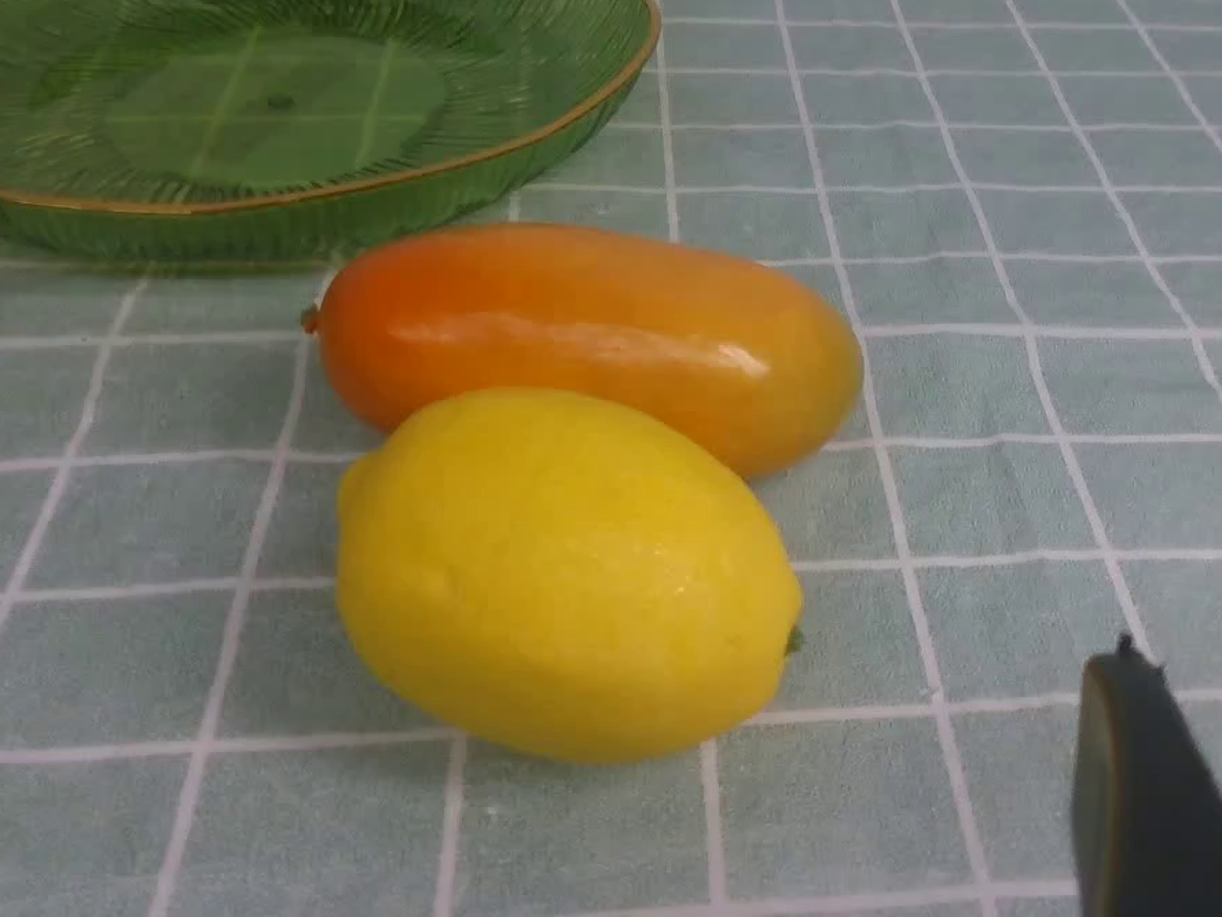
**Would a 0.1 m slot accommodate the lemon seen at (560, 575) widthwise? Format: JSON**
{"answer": true}

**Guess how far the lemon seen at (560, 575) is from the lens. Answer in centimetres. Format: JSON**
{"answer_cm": 20.3}

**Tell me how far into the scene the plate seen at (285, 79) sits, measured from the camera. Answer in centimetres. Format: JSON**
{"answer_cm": 42.1}

